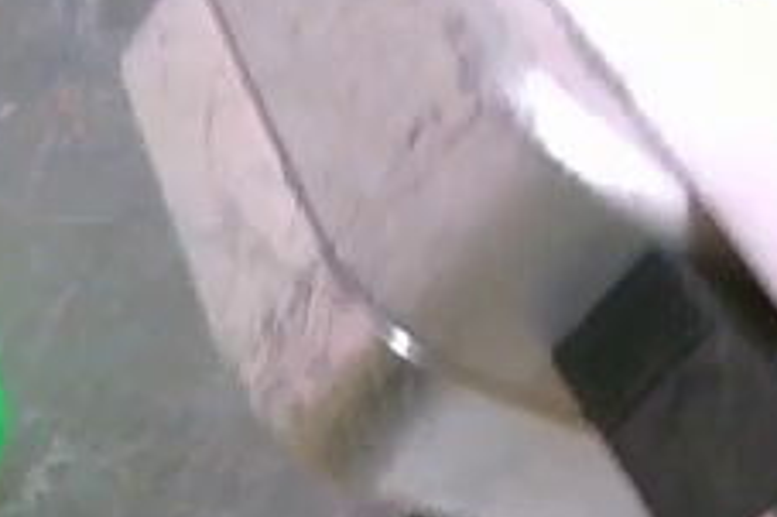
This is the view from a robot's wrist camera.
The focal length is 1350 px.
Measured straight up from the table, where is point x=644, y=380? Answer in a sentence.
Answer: Point x=644, y=380 is 28 centimeters above the table.
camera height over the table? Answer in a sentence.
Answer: The camera is 33 centimeters above the table.
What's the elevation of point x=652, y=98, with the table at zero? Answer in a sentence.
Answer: Relative to the table, the height of point x=652, y=98 is 29 centimeters.
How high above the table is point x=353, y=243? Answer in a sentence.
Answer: Relative to the table, the height of point x=353, y=243 is 28 centimeters.
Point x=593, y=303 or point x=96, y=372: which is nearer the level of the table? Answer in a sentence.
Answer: The one that's lower is point x=96, y=372.
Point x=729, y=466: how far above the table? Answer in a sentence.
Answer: Measured up from the table, point x=729, y=466 is at 28 centimeters.
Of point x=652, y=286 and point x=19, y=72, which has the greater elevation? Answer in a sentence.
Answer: The one that's higher is point x=652, y=286.
